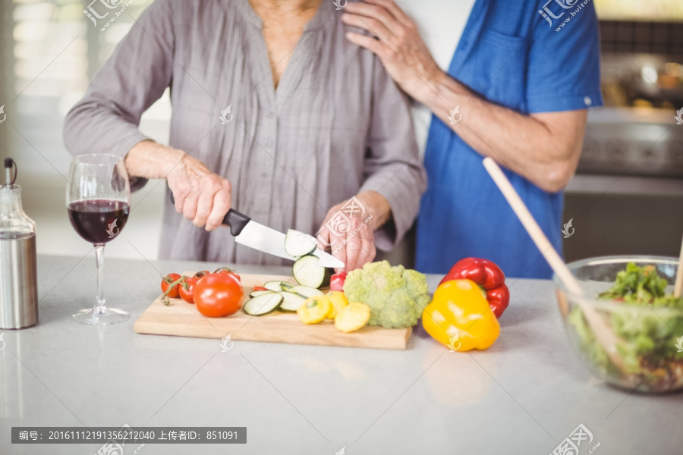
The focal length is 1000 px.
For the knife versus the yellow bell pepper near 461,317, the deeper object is the knife.
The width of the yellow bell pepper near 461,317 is 0.09 meters.
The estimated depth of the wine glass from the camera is 1.21 meters.
